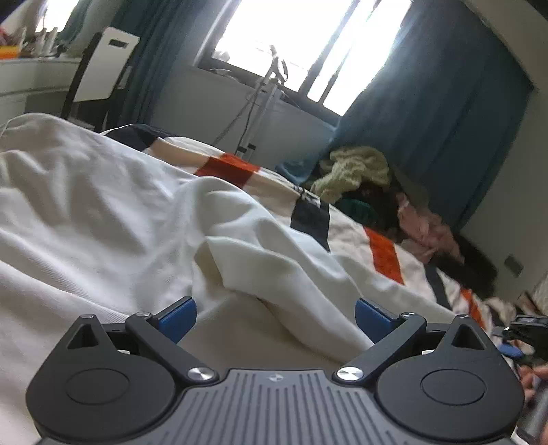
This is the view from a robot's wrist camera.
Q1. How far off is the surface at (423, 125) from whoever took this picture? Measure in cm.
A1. 145.9 cm or so.

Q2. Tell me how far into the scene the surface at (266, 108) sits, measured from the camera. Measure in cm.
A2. Somewhere near 146.3 cm.

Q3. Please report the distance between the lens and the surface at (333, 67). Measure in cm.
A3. It's 148.5 cm away.

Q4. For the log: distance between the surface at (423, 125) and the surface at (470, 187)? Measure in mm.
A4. About 712 mm, straight-line.

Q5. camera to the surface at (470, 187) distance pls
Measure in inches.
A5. Somewhere near 65.0 in.

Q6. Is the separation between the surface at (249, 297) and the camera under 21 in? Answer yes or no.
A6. yes

